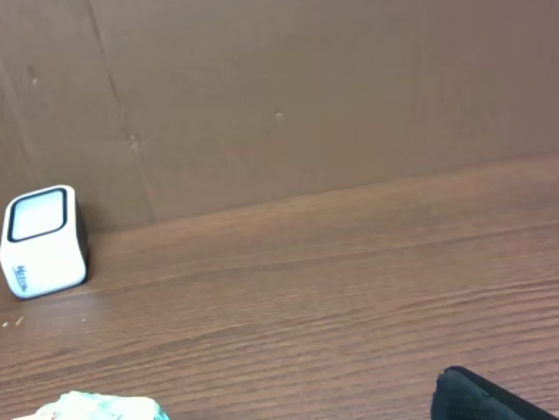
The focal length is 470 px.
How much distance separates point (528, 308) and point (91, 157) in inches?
20.09

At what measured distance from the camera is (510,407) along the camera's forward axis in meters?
0.078

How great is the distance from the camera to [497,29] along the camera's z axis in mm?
561

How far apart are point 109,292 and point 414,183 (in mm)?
394

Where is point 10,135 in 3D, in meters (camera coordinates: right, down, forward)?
(-0.358, -0.100, 0.579)

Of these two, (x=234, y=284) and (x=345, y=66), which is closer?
(x=234, y=284)

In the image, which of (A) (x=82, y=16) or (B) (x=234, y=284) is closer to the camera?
(B) (x=234, y=284)

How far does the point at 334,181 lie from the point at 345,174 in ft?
0.057

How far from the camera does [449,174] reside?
622 millimetres

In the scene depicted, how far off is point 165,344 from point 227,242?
176mm

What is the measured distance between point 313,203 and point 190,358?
0.951 feet

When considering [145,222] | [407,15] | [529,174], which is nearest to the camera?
[407,15]

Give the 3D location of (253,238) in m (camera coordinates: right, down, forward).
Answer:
(-0.032, 0.033, 0.551)

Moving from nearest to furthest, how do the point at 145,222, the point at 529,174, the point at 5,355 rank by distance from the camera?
1. the point at 5,355
2. the point at 529,174
3. the point at 145,222

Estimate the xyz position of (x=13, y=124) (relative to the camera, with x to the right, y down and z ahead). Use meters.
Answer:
(-0.350, -0.114, 0.572)

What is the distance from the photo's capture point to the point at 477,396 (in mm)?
85

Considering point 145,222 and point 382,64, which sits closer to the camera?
point 382,64

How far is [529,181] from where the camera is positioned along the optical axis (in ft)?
1.871

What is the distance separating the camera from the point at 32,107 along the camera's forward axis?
56.5cm

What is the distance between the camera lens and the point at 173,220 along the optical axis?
0.633 metres

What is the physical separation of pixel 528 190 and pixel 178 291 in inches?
15.51

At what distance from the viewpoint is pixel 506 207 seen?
0.523 meters

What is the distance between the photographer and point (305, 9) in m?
0.539
